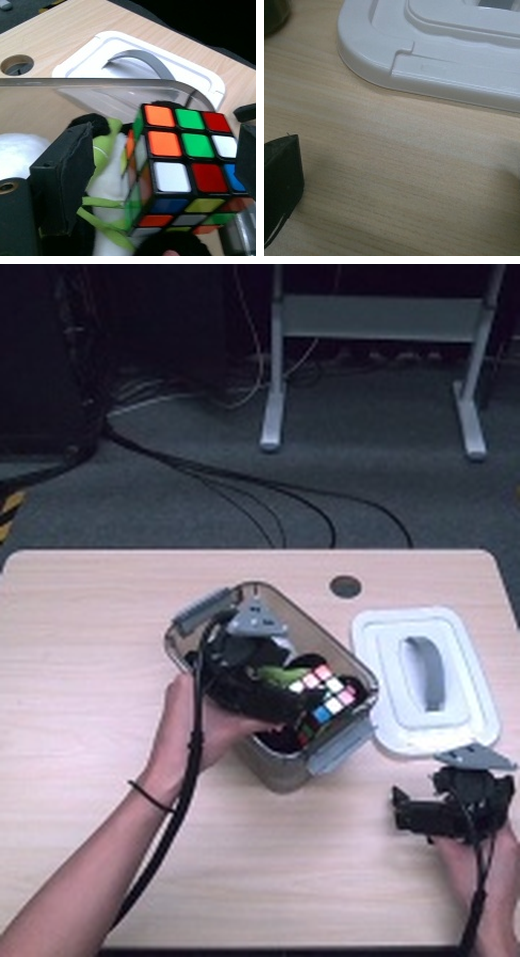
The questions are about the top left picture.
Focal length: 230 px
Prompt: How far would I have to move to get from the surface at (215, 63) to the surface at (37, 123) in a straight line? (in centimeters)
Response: They're about 32.2 centimeters apart.

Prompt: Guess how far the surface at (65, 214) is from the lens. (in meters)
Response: 0.074 meters.

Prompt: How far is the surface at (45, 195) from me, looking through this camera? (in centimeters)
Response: Somewhere near 7.2 centimeters.

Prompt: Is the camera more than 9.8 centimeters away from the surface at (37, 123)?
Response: yes

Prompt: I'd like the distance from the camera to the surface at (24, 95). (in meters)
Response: Around 0.185 meters.

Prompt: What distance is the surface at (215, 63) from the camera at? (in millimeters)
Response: It's 398 millimeters away.

